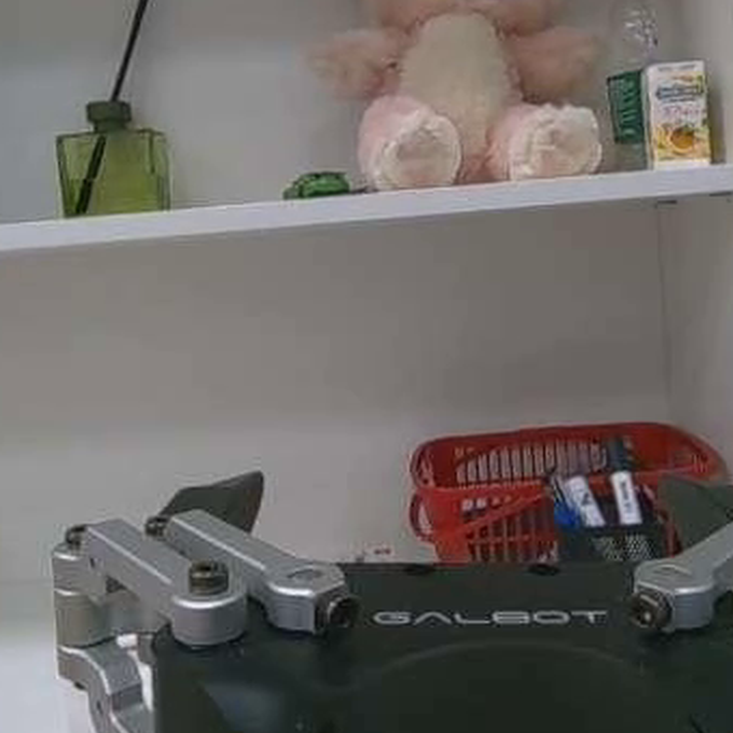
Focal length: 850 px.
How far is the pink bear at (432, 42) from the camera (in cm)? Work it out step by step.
Physical size ≈ 22.0 cm
Opposite edges: (319, 51), (581, 31)
Apparent size = √((581 - 319)² + (51 - 31)²) = 263 px
Depth = focal length · physical size / apparent size = 850 · 22.0 / 263 = 71.1 cm
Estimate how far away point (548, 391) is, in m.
0.831
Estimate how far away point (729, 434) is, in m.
0.667
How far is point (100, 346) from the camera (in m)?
0.828
